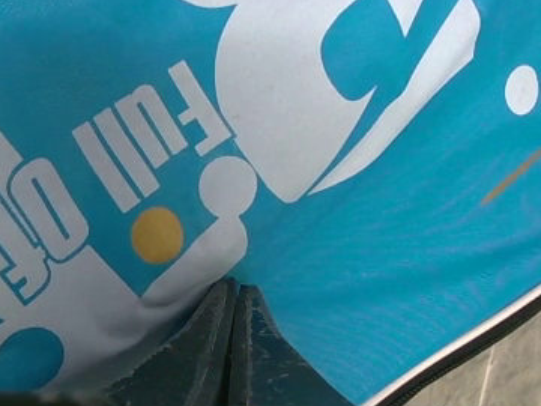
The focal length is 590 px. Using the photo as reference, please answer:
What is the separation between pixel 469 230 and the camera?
189mm

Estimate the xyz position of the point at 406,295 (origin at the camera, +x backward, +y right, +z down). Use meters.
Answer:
(-0.176, 0.041, 0.028)

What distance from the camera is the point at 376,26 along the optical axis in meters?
0.147

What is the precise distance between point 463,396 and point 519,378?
0.040m

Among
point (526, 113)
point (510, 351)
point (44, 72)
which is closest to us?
point (44, 72)

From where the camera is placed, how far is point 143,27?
12.0 cm

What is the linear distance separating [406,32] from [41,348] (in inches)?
4.54

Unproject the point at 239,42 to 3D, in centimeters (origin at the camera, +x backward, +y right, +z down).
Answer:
(-13.1, -0.7, -3.5)

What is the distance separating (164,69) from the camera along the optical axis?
124 mm

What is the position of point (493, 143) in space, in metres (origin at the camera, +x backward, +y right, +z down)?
(-0.190, 0.072, -0.019)

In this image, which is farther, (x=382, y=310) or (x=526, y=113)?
(x=526, y=113)

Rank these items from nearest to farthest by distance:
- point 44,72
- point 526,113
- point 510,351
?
point 44,72 < point 526,113 < point 510,351

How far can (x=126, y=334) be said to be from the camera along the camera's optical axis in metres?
0.132

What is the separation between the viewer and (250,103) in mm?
135

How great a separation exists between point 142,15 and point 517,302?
15.1cm

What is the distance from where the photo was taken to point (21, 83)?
110 millimetres

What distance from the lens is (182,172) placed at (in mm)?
130

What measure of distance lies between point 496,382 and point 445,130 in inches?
5.03

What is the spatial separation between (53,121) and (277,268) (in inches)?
2.71

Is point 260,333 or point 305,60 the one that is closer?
point 260,333

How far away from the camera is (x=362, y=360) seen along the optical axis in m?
0.168

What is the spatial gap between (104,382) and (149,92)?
6.6cm
